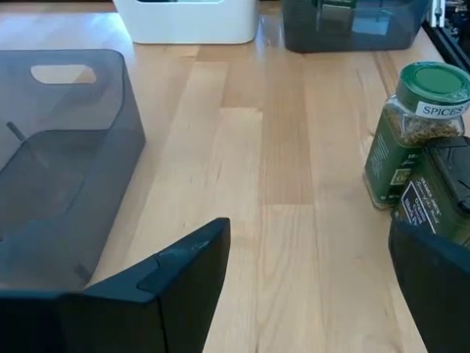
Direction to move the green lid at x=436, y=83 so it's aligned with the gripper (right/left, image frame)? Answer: left
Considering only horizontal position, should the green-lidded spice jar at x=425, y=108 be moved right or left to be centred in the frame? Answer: left
